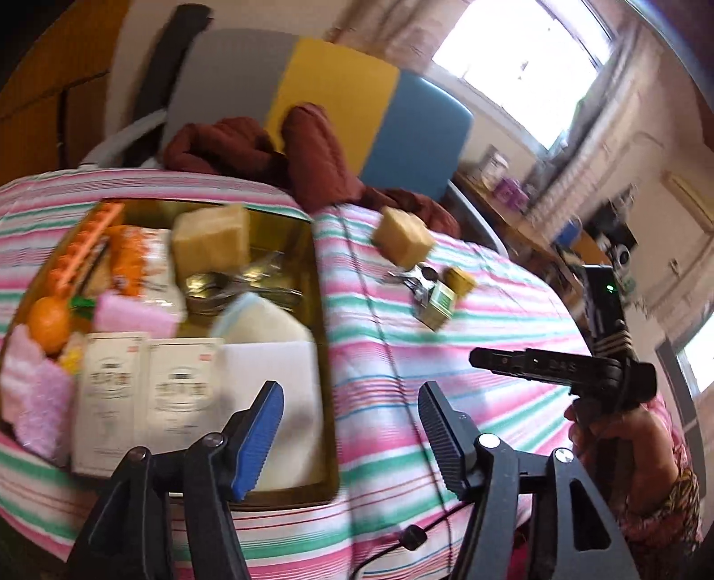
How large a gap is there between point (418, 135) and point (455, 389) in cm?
93.6

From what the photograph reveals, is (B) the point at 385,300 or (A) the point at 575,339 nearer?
(B) the point at 385,300

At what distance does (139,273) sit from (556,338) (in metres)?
0.770

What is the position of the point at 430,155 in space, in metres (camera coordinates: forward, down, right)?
(0.960, -0.529, 0.288)

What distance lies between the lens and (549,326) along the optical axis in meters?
0.561

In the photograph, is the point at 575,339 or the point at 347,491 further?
the point at 575,339

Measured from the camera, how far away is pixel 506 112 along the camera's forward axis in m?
1.138

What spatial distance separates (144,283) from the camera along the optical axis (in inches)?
6.88

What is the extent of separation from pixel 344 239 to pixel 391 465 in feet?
0.982

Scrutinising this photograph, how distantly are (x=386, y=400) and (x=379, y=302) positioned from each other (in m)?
0.128

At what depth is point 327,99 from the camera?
2.496 ft

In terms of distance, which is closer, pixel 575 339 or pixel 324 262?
pixel 324 262

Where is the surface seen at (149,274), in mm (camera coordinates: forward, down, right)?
(177, -17, -166)

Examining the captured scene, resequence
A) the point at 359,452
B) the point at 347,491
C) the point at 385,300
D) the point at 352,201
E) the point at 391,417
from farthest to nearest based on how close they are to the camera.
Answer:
the point at 352,201
the point at 385,300
the point at 391,417
the point at 359,452
the point at 347,491

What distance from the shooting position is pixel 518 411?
0.305m

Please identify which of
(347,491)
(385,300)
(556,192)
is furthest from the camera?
(556,192)

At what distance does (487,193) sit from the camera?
125.5 centimetres

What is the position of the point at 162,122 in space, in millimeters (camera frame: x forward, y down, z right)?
(622, -582, -639)

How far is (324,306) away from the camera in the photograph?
21.9 cm

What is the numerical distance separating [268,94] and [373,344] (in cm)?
87.3

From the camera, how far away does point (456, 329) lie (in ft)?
1.214

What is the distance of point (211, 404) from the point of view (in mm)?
128

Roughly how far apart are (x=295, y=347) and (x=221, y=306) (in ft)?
0.331
